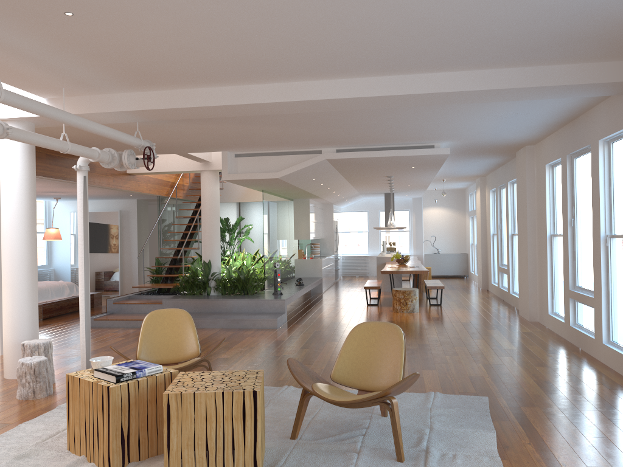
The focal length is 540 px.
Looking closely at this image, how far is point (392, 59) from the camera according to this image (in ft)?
14.2

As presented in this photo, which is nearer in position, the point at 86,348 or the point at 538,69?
the point at 538,69

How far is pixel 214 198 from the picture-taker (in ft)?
31.3

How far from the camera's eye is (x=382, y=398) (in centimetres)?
340

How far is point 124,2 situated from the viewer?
3183 millimetres

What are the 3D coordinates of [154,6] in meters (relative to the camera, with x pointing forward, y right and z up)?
(3.26, -0.95, 1.37)

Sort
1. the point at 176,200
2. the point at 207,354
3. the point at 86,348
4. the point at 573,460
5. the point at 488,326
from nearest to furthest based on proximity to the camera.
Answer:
the point at 573,460, the point at 207,354, the point at 86,348, the point at 488,326, the point at 176,200

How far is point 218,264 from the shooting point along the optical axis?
9592mm

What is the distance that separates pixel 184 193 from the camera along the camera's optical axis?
1234 centimetres

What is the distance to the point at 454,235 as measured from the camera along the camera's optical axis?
55.4 ft

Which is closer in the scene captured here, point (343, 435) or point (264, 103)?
point (343, 435)

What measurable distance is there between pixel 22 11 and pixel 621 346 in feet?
19.0

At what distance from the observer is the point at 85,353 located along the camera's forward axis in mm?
5523

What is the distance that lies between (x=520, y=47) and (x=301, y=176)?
5026mm

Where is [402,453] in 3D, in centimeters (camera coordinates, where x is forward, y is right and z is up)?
(330, 56, -135)

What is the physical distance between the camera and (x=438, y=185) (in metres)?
15.0

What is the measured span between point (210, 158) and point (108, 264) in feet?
17.4

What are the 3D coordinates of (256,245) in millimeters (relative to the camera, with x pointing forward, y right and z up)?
(13877, -1416, -321)

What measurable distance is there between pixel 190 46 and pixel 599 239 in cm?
452

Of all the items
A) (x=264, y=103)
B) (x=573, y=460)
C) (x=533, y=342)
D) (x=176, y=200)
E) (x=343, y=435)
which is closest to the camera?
(x=573, y=460)

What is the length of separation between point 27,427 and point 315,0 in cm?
365

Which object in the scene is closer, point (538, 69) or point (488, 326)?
point (538, 69)

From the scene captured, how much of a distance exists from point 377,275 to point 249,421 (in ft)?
33.0
